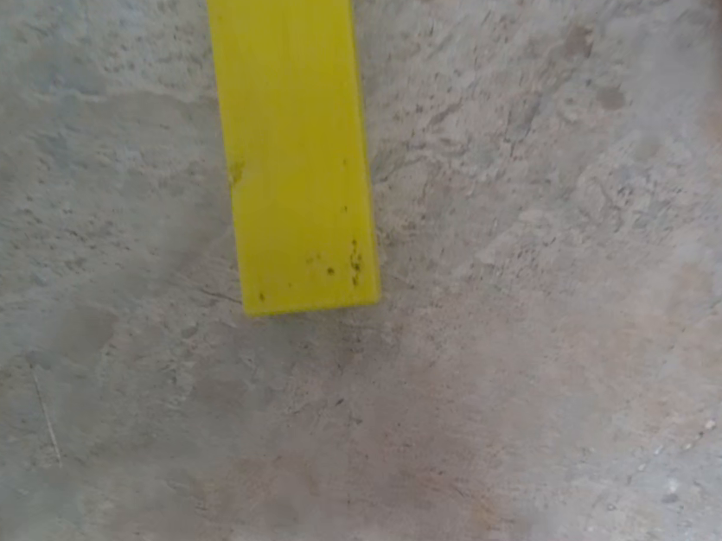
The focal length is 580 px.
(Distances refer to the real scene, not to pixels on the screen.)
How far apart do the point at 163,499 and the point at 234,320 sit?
0.044 metres

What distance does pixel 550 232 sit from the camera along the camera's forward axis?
12.5cm

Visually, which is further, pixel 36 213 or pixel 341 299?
pixel 36 213

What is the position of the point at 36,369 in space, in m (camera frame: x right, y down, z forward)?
(-0.074, 0.022, 0.140)

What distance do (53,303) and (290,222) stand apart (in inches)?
2.41

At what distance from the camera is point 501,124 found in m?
0.127

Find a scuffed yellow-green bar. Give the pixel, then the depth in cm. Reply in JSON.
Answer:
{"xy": [285, 65], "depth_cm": 12.0}

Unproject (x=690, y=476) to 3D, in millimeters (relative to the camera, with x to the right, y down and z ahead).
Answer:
(76, 44, 121)

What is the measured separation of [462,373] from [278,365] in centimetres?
4.2

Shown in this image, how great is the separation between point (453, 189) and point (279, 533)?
8.4 cm

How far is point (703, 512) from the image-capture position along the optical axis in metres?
0.120

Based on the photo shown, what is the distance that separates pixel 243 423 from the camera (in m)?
0.134

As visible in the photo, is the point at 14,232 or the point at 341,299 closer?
the point at 341,299

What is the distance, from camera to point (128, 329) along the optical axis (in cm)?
13.7

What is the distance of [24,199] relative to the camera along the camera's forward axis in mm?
140

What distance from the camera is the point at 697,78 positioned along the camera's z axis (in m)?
0.122

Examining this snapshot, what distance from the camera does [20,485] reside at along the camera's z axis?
14.0 cm
